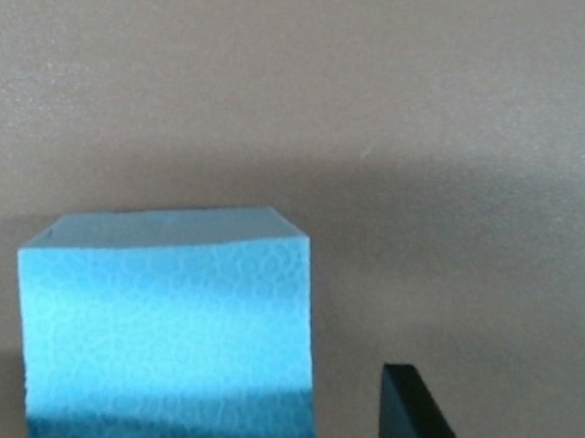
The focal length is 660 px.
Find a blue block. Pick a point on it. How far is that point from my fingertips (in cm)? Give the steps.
Where the fingertips would meet: at (187, 403), depth ≈ 16.4 cm
Blue block: at (167, 317), depth ≈ 12.4 cm
Forward = object depth - fingertip depth = 12.4 - 16.4 = -4.0 cm
Right of the fingertips ≈ -0.1 cm
Down from the fingertips ≈ -3.1 cm
Straight-line distance = √(forward² + right² + down²) = √((-4.0)² + (-0.1)² + (-3.1)²) = 5.1 cm
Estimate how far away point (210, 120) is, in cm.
18.9
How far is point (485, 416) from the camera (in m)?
0.20
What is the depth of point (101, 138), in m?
0.19
